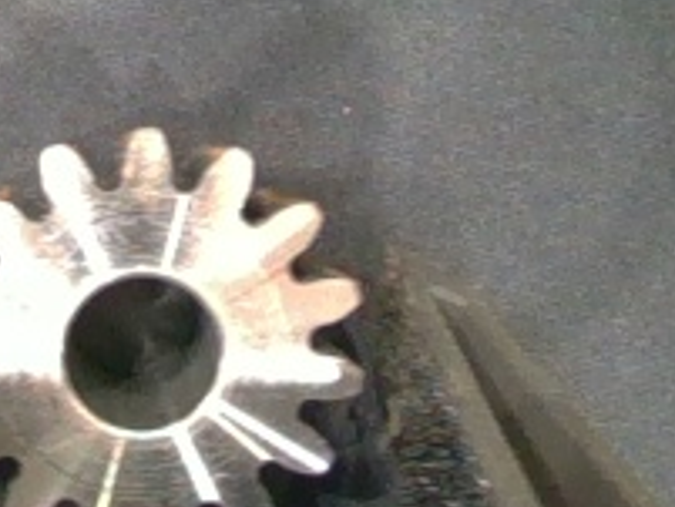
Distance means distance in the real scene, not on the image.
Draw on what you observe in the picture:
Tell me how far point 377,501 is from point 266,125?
0.047 meters

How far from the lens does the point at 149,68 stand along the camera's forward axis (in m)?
0.122

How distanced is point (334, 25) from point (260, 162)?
1.7 centimetres

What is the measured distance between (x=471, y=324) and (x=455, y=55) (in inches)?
1.33

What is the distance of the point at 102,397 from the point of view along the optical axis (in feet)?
0.354

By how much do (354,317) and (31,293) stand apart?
4.2cm

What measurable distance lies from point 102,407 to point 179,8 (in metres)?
0.046

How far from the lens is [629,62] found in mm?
135

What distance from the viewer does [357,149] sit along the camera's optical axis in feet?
0.422

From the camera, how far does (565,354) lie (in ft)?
0.451

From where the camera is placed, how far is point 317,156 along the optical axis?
12.7 centimetres

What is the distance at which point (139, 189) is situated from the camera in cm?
10.4

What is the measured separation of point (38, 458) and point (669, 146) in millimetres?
81

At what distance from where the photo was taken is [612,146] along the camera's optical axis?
0.136m

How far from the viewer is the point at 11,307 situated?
0.101 m

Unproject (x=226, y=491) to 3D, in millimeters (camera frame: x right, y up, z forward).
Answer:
(-11, -23, 107)

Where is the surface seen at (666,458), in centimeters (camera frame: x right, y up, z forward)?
(3.8, -2.5, 14.2)

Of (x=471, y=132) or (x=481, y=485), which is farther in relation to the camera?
(x=471, y=132)

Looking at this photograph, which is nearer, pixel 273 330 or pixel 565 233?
pixel 273 330

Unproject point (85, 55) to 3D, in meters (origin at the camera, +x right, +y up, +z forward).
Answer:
(-0.028, 0.022, 0.120)

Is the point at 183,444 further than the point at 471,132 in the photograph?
No
